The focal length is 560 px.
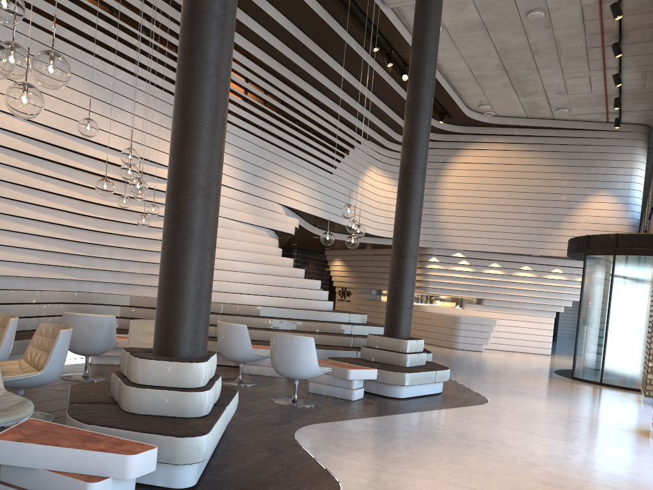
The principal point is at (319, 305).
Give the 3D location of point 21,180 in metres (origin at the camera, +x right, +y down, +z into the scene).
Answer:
(-3.48, -1.46, 6.56)

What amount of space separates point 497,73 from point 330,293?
10.1 meters

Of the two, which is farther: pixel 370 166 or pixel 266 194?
pixel 370 166

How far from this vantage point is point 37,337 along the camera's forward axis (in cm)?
482

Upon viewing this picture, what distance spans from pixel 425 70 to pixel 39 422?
21.6 ft

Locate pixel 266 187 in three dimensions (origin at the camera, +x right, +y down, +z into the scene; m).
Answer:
(-1.01, -2.24, 10.62)

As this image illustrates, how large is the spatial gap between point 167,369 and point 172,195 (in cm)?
118

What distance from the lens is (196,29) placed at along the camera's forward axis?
12.4 feet

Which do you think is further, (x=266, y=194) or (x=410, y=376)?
(x=266, y=194)

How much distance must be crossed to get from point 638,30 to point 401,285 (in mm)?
6415

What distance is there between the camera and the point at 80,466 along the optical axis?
2778 millimetres

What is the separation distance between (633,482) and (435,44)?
19.6ft

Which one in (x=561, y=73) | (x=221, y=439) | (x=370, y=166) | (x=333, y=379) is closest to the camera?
(x=221, y=439)

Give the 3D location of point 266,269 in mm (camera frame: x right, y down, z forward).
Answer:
(-934, -631, 9771)

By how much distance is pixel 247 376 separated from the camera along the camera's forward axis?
25.1 feet

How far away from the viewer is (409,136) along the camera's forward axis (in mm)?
7676

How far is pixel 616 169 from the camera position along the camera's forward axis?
46.6ft

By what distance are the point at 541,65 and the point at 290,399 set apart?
9.03 metres

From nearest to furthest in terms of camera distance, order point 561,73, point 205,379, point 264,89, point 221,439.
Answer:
point 205,379 < point 221,439 < point 264,89 < point 561,73

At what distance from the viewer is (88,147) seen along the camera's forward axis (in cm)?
718

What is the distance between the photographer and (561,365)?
13345 millimetres

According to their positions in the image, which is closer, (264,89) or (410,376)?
(410,376)

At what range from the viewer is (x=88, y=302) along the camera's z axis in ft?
27.6
